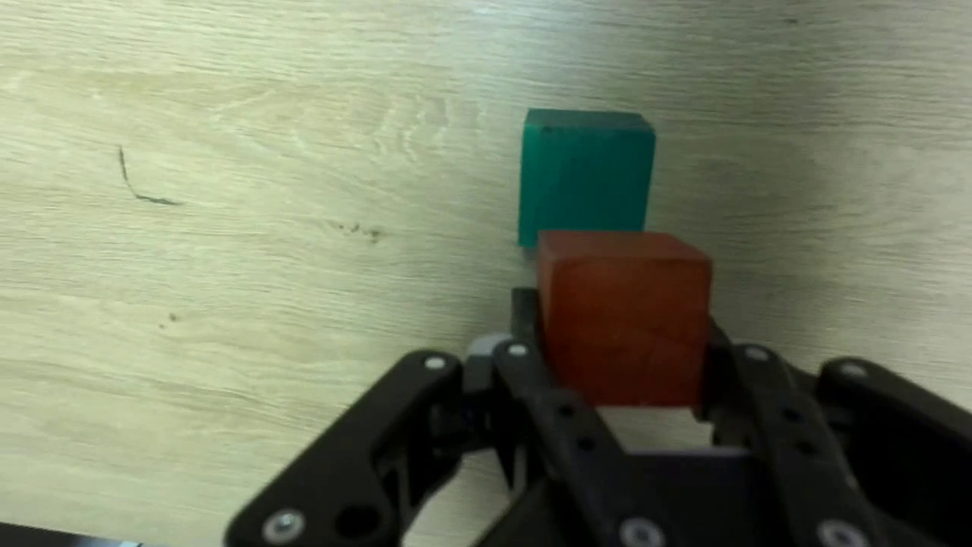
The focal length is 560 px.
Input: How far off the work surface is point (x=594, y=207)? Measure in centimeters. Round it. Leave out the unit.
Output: 5
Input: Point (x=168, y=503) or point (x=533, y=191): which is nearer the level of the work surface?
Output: point (x=168, y=503)
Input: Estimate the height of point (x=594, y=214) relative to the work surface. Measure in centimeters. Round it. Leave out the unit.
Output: 5
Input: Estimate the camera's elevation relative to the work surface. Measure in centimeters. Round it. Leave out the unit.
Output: 27
